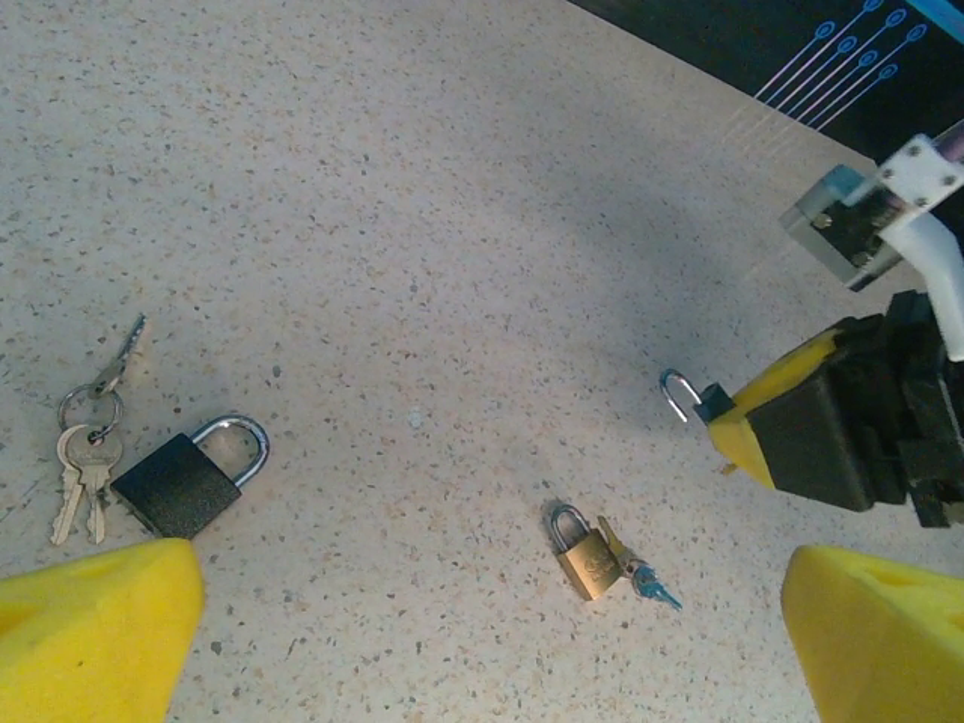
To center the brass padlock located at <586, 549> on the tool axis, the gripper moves 1.8 inches to the right and 5.0 inches down.
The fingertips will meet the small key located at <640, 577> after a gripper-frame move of 2.9 inches to the right, 6.0 inches down and 5.6 inches forward.
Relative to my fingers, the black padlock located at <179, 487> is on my left.
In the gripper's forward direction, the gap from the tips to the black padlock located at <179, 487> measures 3.5 inches.
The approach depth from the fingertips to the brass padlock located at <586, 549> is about 5.3 inches.
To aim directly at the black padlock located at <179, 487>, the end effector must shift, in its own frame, down.
